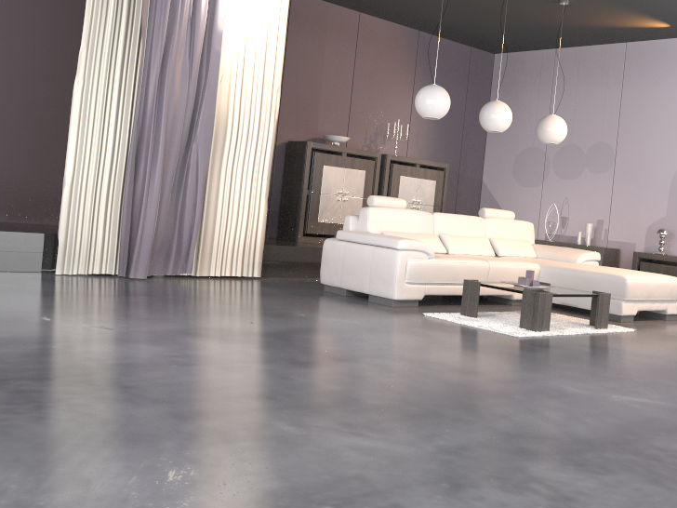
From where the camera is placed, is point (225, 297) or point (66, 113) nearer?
point (225, 297)

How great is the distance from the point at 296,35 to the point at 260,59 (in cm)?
177

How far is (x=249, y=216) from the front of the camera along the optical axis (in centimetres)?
741

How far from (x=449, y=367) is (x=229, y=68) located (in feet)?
12.9

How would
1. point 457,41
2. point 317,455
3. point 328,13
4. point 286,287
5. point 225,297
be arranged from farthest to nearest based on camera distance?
point 457,41
point 328,13
point 286,287
point 225,297
point 317,455

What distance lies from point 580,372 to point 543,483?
201cm

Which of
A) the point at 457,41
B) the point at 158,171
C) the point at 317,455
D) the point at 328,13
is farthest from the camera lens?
the point at 457,41

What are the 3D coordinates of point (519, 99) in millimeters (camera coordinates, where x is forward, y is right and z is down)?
(10704, 2391, -2043)

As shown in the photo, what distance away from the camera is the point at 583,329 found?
6.12 meters

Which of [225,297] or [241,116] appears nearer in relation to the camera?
[225,297]

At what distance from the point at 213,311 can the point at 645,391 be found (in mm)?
2619

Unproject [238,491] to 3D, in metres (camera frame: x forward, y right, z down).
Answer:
(2.17, -0.26, 0.61)

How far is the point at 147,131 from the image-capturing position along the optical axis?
6.50 metres

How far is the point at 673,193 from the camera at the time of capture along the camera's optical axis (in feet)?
29.7

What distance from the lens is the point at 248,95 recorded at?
724 cm

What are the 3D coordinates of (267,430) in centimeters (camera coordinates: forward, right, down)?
(275, -23, 57)

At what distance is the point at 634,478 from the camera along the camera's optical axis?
261cm

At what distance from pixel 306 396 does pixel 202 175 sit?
391 cm

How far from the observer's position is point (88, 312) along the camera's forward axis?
476 centimetres

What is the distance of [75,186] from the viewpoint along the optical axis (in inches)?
250

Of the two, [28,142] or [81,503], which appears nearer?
[81,503]

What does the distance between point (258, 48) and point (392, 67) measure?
299cm

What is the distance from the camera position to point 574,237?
32.9 feet
